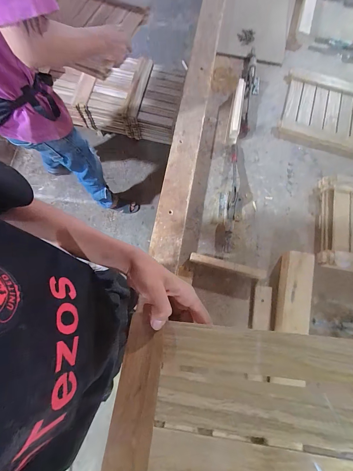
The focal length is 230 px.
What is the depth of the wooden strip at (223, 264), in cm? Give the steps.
Edges: (189, 256), (266, 277)
Actual size ≈ 24.4 cm
Apparent size = √((266 − 189)² + (277 − 256)²) = 80 px
Depth = focal length × actual size ÷ apparent size = 230 × 24.4 ÷ 80 = 70.2 cm
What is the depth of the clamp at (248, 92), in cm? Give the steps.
Edges: (251, 49), (247, 133)
Actual size ≈ 32.3 cm
Apparent size = √((251 − 247)² + (133 − 49)²) = 84 px
Depth = focal length × actual size ÷ apparent size = 230 × 32.3 ÷ 84 = 88.4 cm
